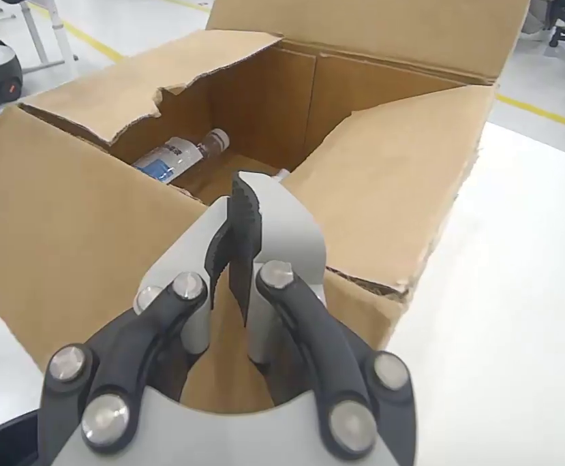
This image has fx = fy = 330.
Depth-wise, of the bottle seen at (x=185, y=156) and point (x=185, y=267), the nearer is point (x=185, y=267).
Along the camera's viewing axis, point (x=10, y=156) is 192 millimeters out.
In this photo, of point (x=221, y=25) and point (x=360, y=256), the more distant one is point (x=221, y=25).
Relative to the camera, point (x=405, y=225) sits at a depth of 150 millimeters.
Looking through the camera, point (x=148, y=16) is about 3198 millimeters away.
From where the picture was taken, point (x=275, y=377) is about 89 millimeters away.
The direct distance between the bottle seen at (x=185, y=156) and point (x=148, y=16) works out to 3917 millimeters.
